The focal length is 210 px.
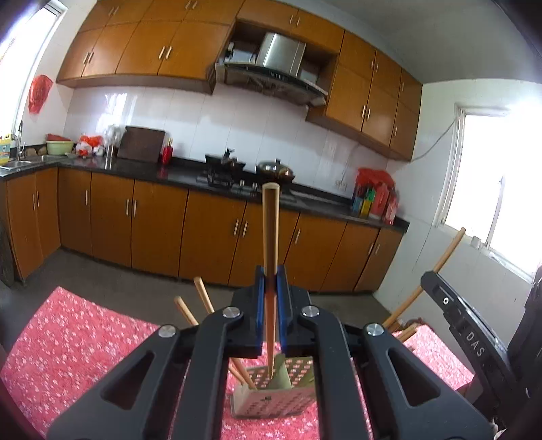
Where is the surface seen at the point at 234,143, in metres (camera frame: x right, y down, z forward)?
(-0.311, -0.681, 1.728)

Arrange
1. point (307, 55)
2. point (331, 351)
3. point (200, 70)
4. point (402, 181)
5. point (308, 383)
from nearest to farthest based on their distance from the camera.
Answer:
point (331, 351) < point (308, 383) < point (200, 70) < point (307, 55) < point (402, 181)

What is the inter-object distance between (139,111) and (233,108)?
893mm

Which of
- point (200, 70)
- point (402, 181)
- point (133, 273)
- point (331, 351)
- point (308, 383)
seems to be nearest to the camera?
point (331, 351)

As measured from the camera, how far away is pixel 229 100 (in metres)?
1.589

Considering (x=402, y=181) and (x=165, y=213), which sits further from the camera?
(x=402, y=181)

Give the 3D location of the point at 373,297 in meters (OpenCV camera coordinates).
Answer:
(1.119, 0.826, 1.963)

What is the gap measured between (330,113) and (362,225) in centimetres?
94.9

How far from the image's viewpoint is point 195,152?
5.487 ft

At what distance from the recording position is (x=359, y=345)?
64 millimetres

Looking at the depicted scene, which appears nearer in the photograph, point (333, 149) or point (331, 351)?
point (331, 351)

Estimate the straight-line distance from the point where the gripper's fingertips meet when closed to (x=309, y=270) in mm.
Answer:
1583

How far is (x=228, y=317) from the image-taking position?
0.073m

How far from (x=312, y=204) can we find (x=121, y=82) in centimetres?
203.2

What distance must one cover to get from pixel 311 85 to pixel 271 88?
35.2 centimetres

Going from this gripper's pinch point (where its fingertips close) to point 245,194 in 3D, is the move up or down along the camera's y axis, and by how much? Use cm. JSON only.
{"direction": "up", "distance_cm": 21.0}

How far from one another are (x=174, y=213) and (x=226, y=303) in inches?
28.63

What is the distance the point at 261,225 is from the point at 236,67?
44.84 inches

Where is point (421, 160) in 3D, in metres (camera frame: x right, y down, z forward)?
(1.535, -0.616, 1.634)

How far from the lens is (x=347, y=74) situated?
1359 mm

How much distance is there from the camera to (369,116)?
5.000 ft

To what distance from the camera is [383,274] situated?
74.05 inches

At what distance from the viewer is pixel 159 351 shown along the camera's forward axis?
53 mm

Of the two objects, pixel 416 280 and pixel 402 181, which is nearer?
pixel 416 280

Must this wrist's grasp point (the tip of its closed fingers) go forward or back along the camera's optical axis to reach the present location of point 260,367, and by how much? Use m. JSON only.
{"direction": "forward", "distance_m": 0.128}

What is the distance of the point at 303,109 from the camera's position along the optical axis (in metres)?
1.751

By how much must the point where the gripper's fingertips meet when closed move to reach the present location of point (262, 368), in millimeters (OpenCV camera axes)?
(-12, 188, 127)
